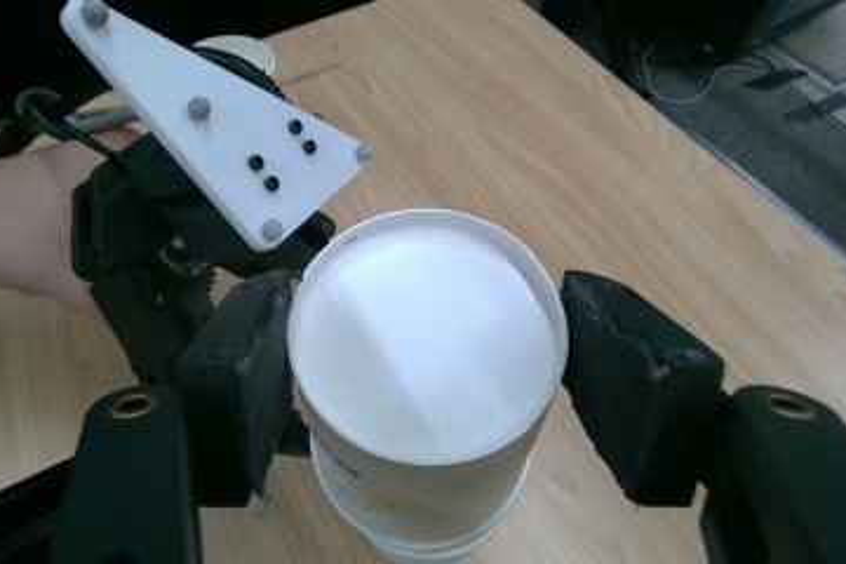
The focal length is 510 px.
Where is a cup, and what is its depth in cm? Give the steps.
Pixel: (428, 332)
Edge pixels: (290, 339), (541, 425)
Span in the image = √((541 − 290)² + (425 − 339)²) = 265 px
Actual span ≈ 4.6 cm
Distance from the camera = focal length × actual span / span in the image = 510 × 4.6 / 265 = 8.9 cm
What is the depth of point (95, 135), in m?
0.200
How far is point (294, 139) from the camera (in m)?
0.154
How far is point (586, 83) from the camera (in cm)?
44.2
